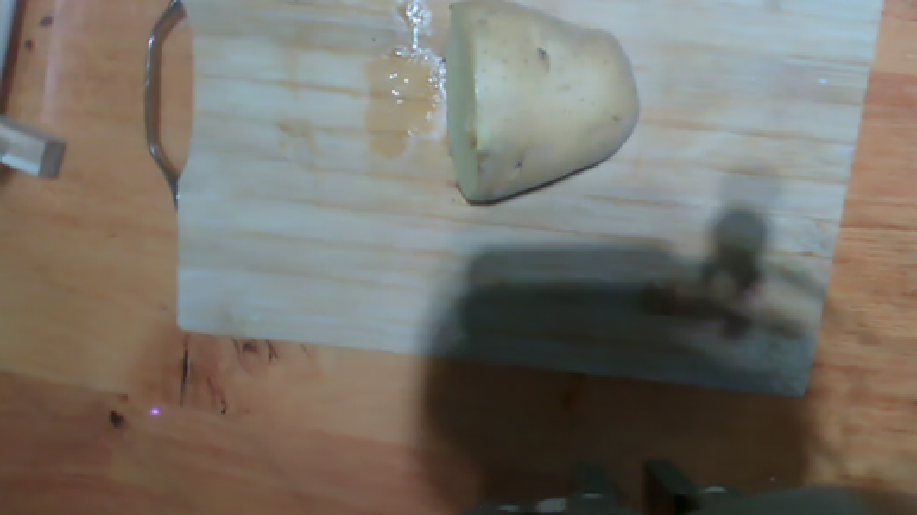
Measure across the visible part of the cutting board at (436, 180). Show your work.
Real span ≈ 33.2 cm
Edge pixels: (183, 175), (846, 190)
Span in the image = √((846 − 183)² + (190 − 175)²) = 663 px
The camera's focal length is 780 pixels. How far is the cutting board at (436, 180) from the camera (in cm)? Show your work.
Distance from the camera = focal length × real span / span in the image = 780 × 33.2 / 663 = 39.1 cm
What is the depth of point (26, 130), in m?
0.400
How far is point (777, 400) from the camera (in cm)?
42.8
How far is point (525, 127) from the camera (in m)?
0.328
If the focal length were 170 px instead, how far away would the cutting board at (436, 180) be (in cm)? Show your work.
Distance from the camera = focal length × real span / span in the image = 170 × 33.2 / 663 = 8.5 cm
